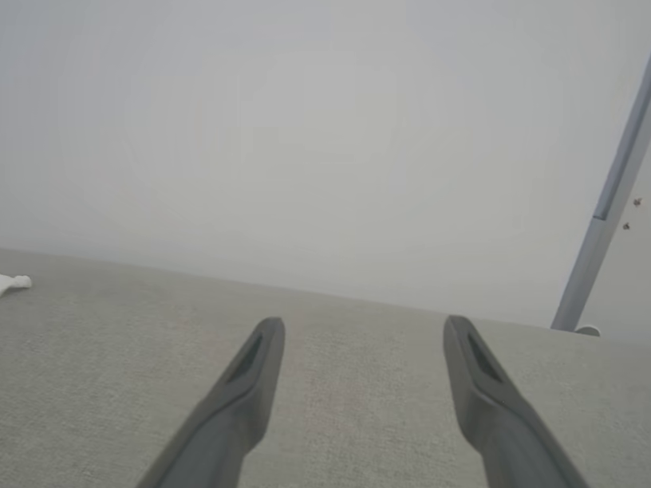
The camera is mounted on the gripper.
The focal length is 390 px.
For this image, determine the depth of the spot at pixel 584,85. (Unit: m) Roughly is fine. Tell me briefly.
The spot at pixel 584,85 sits about 0.49 meters away.
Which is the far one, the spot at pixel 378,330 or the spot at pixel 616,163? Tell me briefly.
The spot at pixel 616,163 is the farther one.
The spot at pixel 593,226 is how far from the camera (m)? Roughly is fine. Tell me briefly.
Close to 0.55 meters.
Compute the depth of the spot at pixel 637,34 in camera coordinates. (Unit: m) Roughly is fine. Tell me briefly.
Estimated at 0.46 meters.
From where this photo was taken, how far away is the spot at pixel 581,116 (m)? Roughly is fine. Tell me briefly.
0.50 meters from the camera.
